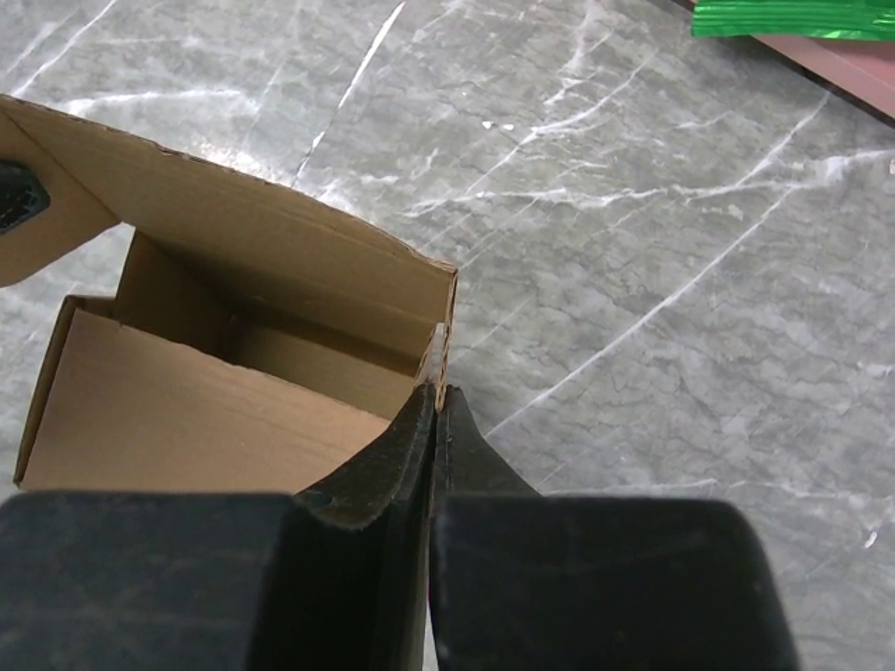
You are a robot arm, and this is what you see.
gripper advance to level with the green packet:
173 mm
approach-axis distance from the fingertips to the box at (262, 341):
75 mm
the green packet lateral position vs fingertips:
right 135 mm
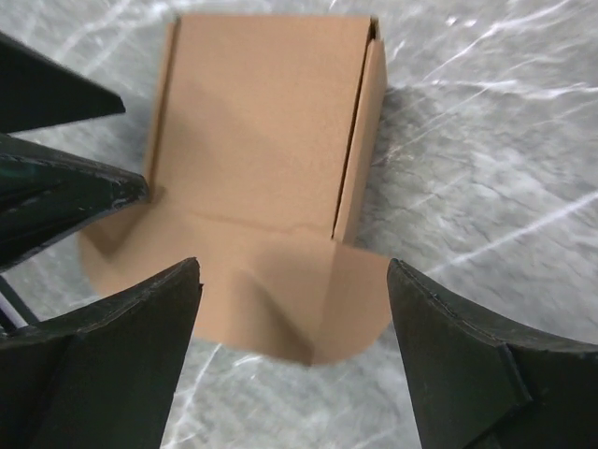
gripper advance to level with the box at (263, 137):
64 mm
the box lateral position vs fingertips:
left 16 mm
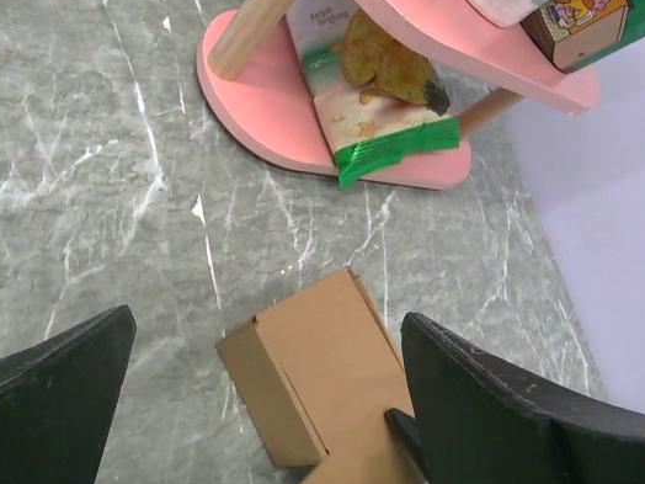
gripper advance to level with the paper box at (314, 365):
79 mm
the green packet at (618, 4) lateral position vs fingertips:
right 272 mm
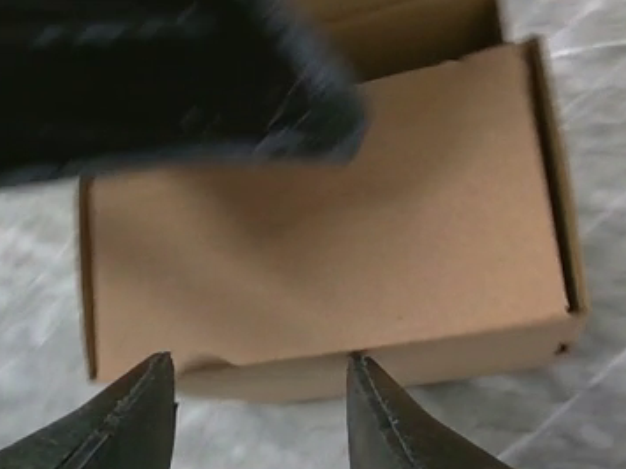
gripper advance to level with the box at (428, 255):
17 mm
the box lateral position vs fingertips:
right 36 mm
